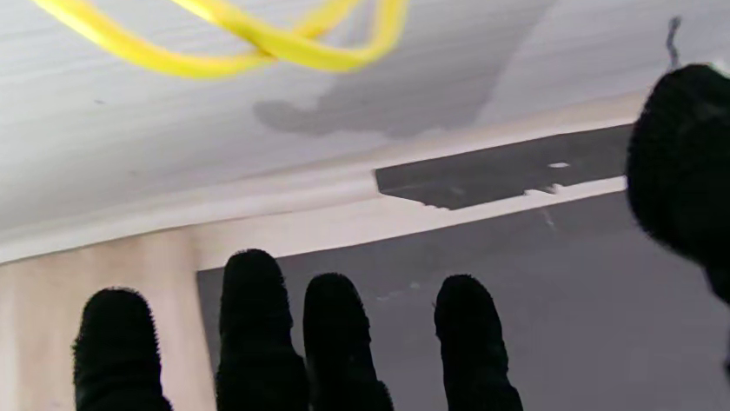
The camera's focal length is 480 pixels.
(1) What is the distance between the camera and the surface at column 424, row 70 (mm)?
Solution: 280 mm
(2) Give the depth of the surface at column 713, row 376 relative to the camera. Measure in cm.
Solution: 36.3 cm
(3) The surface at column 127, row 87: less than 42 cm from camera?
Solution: Yes
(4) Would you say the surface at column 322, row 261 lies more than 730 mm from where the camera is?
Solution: No
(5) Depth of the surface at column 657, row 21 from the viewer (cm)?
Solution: 29.1 cm
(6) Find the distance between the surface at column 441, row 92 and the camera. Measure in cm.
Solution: 31.1 cm
